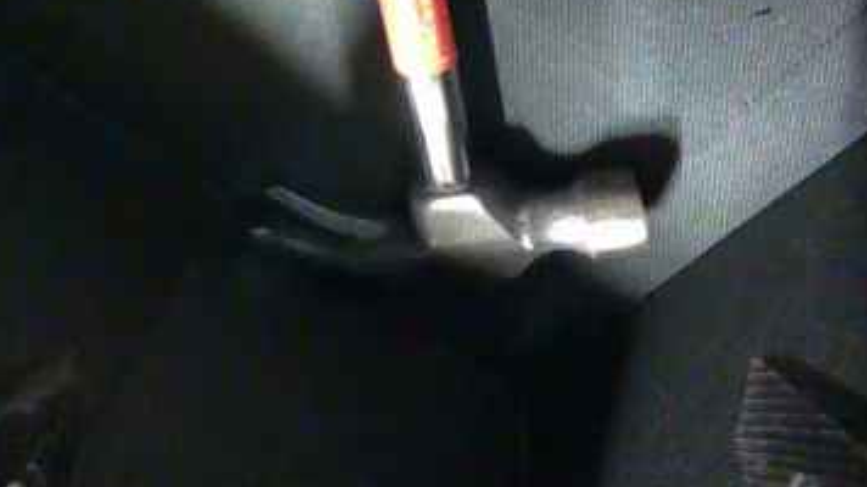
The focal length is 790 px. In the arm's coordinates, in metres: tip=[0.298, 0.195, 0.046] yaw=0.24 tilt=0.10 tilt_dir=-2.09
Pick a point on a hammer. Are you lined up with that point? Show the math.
Hammer: pixel (490, 227)
Where the gripper would land: (430, 193)
Gap right in the image ≈ 0.011 m
Gap up in the image ≈ -0.007 m
Image right, in the arm's axes = (cos(yaw), sin(yaw)) = (cos(0.24), sin(0.24)) = (0.971, 0.238)
Image up, in the arm's axes = (-sin(yaw), cos(yaw)) = (-0.238, 0.971)
Move = gap right × image right + gap up × image up = 0.011 × (0.971, 0.238) + (-0.007) × (-0.238, 0.971) = (0.012, -0.004) m
Target = tip + move = (0.298, 0.195) + (0.012, -0.004) = (0.310, 0.191) m
Length of the move = √(0.012² + (-0.004)²) = 0.013 m
Lined up (within 0.02 m)? 0.013 < 0.02, so yes
